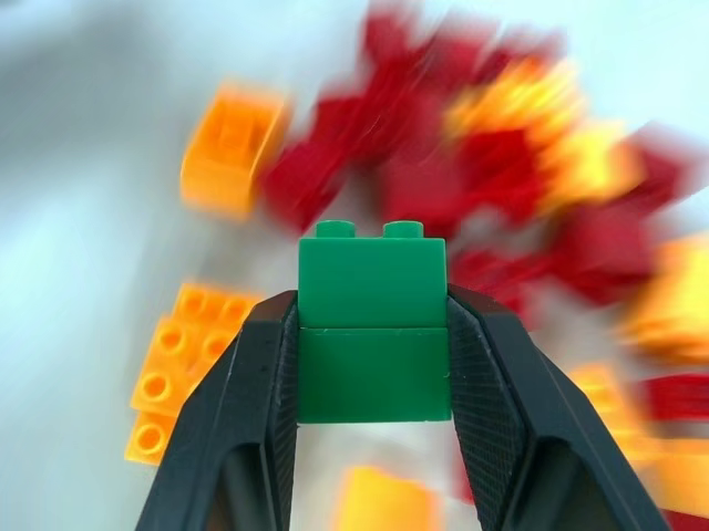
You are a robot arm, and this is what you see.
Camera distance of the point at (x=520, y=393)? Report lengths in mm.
Close to 62 millimeters.

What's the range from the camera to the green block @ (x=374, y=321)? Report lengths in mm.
Maybe 90 millimeters.

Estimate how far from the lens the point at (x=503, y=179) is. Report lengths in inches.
The depth is 6.9 inches.

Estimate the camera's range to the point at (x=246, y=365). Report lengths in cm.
Around 6.8 centimeters.

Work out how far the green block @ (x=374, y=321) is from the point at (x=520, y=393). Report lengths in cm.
My estimate is 3.4 centimeters.

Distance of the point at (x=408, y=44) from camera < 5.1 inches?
no

